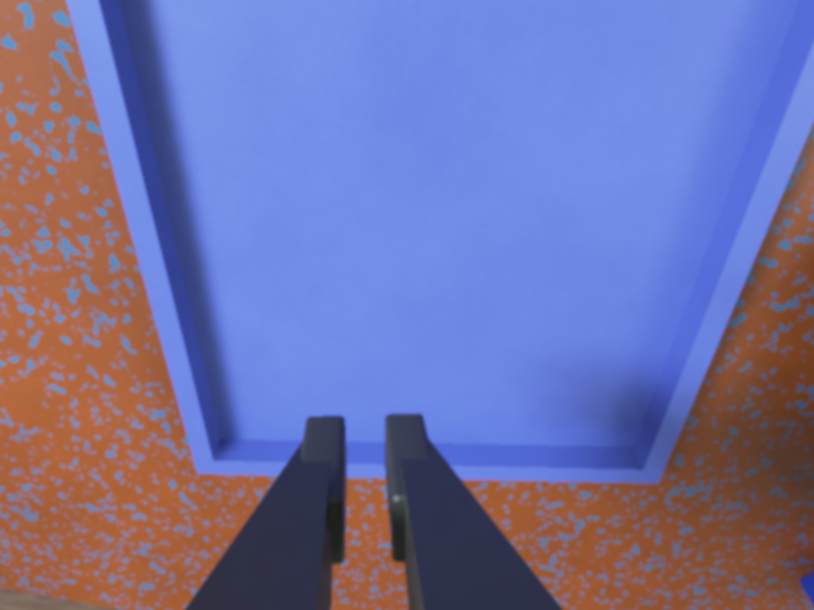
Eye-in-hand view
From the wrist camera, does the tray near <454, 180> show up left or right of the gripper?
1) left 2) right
2) right
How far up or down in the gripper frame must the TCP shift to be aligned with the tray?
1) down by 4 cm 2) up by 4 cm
2) up by 4 cm
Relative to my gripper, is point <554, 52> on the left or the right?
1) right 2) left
1) right
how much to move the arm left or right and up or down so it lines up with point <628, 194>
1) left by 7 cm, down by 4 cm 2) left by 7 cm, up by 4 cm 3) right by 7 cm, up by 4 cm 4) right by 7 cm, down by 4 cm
3) right by 7 cm, up by 4 cm
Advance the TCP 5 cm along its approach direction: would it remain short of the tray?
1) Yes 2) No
1) Yes
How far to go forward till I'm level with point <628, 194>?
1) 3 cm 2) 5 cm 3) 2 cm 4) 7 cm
4) 7 cm
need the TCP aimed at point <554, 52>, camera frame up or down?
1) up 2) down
1) up
